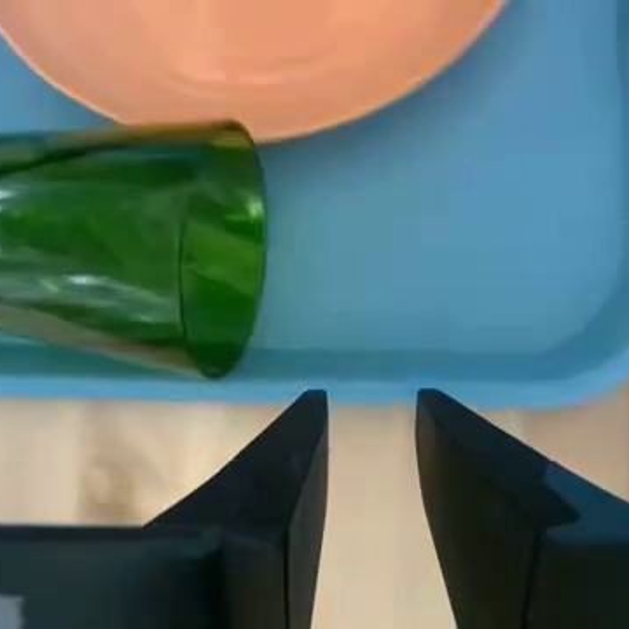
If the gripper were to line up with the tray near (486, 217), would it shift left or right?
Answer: Right for the tray near (486, 217).
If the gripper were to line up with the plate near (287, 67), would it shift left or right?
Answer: Left for the plate near (287, 67).
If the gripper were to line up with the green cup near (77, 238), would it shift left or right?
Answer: Left for the green cup near (77, 238).
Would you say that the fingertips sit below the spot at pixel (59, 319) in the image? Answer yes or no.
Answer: Yes.
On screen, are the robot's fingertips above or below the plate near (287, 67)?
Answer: The robot's fingertips appear below the plate near (287, 67) in the photo.
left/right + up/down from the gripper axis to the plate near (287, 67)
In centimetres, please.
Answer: It's 2.3 centimetres to the left and 7.7 centimetres up.
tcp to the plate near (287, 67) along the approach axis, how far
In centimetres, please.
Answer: 18.7 centimetres along the approach axis.
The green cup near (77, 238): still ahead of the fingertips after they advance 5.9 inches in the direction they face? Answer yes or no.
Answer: No
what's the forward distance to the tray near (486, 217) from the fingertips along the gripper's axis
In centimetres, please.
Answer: 15.9 centimetres.
